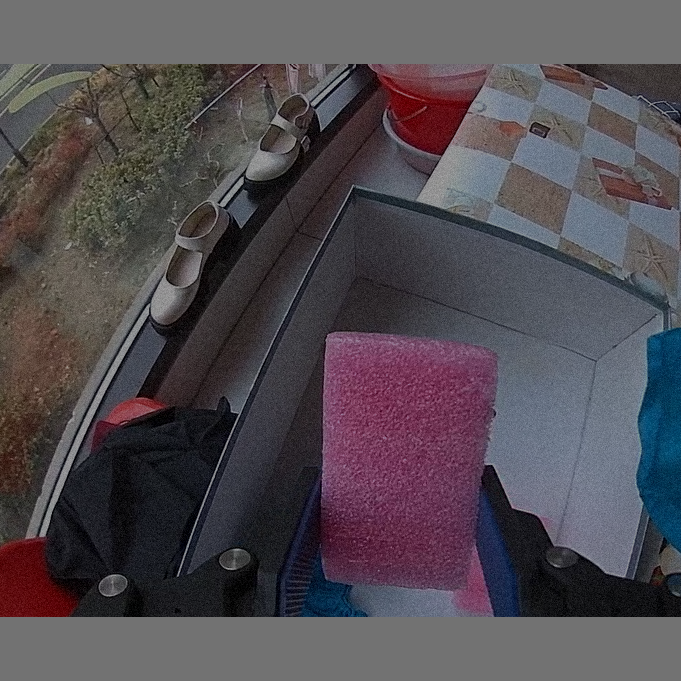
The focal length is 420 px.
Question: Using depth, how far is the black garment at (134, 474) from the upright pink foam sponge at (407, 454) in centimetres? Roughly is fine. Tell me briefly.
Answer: Somewhere around 44cm.

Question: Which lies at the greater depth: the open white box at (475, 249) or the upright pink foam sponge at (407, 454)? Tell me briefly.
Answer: The farther one is the open white box.

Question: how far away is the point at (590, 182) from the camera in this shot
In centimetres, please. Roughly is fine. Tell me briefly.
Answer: Estimated at 35cm.

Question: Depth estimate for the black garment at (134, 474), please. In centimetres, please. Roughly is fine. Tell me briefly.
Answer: Approximately 43cm.

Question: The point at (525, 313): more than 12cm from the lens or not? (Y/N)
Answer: Y

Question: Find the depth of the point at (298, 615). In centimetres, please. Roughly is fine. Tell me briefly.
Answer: Roughly 8cm.

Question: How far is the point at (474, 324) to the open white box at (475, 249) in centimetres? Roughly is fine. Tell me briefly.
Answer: ~8cm

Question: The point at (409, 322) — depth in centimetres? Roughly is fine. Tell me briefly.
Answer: I'd say 30cm.

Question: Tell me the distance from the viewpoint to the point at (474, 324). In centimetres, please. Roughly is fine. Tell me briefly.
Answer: I'd say 30cm.

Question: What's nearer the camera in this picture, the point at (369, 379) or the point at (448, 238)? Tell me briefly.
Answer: The point at (369, 379) is closer to the camera.

